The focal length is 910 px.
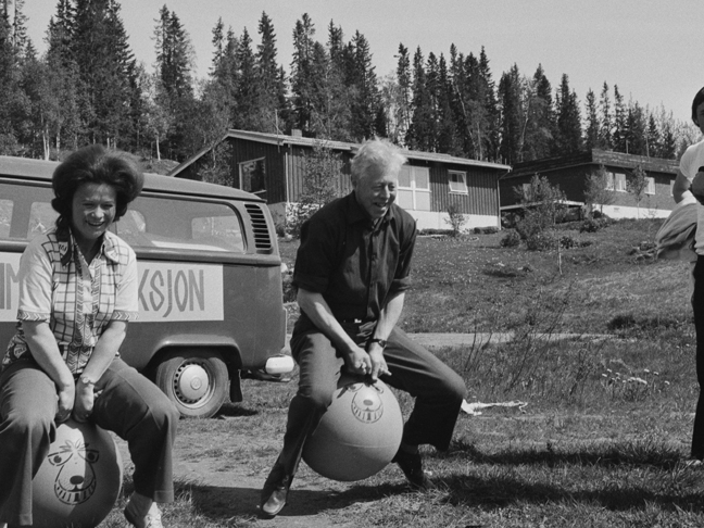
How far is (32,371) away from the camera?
4078mm

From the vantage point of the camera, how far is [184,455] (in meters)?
6.99

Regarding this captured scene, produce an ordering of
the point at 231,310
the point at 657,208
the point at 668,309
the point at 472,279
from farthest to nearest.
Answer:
the point at 657,208, the point at 472,279, the point at 668,309, the point at 231,310

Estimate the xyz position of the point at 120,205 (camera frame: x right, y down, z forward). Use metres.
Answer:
(-1.12, -0.28, 4.42)

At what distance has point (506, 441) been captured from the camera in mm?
6952

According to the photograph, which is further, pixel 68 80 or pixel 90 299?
pixel 68 80

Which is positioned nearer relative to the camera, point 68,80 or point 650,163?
point 650,163

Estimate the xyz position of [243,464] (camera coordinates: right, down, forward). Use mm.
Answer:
(-784, 1455, 6577)

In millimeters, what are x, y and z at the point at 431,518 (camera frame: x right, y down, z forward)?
(426, 1360, 4818)

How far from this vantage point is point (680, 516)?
4506 millimetres

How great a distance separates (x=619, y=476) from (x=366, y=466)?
159cm

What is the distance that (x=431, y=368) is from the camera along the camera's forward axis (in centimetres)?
526

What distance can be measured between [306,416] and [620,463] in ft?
7.31

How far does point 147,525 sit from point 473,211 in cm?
4439

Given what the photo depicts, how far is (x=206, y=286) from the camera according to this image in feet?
30.6

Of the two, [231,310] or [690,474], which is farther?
[231,310]

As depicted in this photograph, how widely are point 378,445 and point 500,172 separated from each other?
47.6 meters

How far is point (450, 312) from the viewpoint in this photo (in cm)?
2022

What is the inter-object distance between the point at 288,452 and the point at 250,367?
182 inches

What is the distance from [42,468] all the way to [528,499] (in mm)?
2562

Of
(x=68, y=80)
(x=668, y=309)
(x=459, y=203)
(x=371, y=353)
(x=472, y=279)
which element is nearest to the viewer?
(x=371, y=353)

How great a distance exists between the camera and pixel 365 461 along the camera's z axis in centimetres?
502

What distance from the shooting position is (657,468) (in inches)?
222
